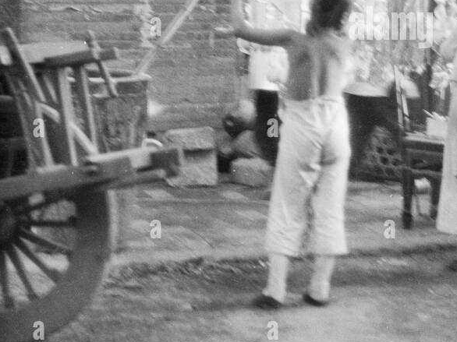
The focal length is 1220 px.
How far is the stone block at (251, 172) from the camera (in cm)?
1011.7
